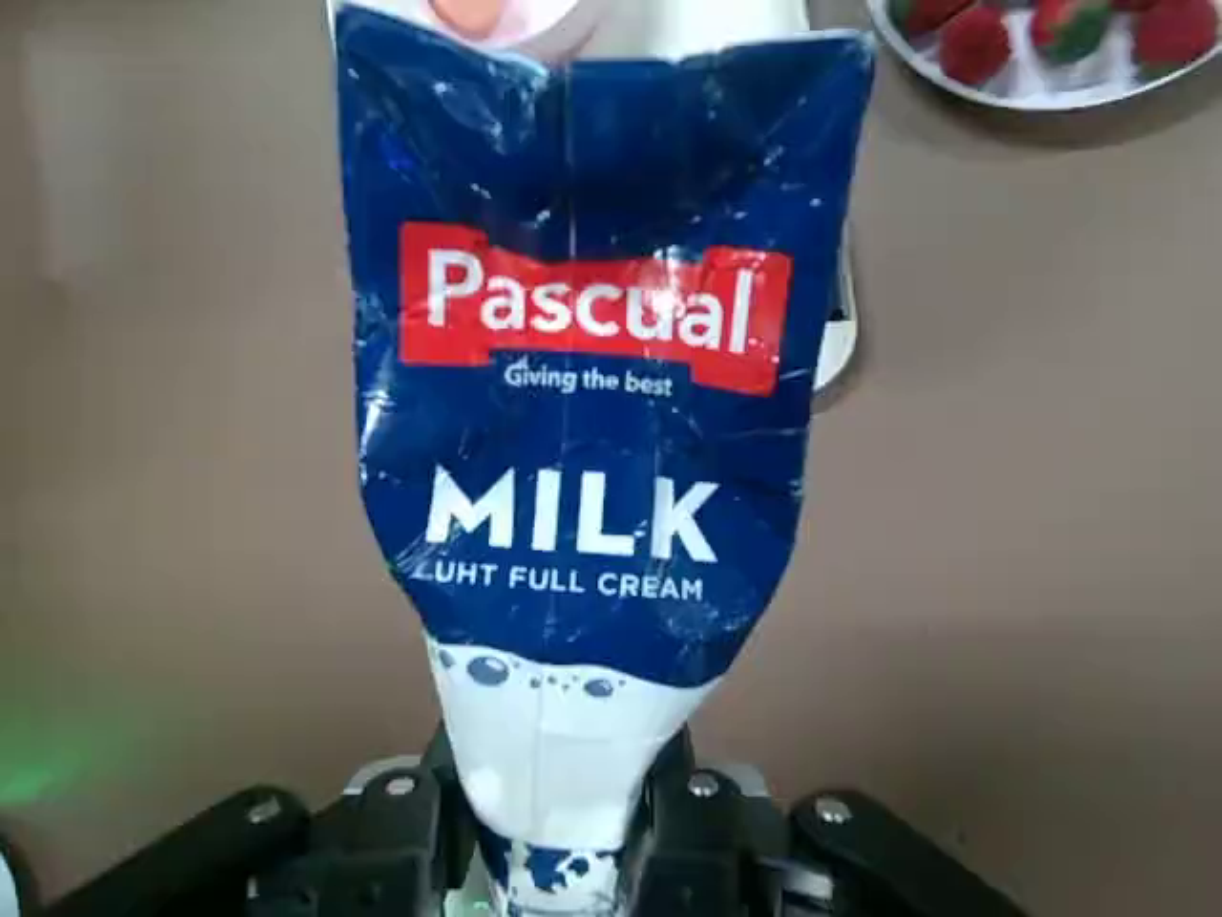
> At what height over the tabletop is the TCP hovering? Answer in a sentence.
The tips are 25 centimeters up.
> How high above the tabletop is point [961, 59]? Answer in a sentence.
Its height is 2 centimeters.
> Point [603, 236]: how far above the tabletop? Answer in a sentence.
Its height is 31 centimeters.
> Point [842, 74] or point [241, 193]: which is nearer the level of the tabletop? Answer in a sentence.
Point [241, 193] is lower.
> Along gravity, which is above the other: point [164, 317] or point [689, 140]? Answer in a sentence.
It's point [689, 140].
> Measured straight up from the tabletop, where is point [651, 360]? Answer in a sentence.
It's 31 centimeters up.
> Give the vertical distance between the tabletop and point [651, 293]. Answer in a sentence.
Its height is 31 centimeters.
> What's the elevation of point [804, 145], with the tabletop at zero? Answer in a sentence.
It's 31 centimeters up.
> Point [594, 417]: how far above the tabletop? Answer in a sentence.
It's 31 centimeters up.
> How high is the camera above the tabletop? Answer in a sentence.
The camera is at 39 centimeters.
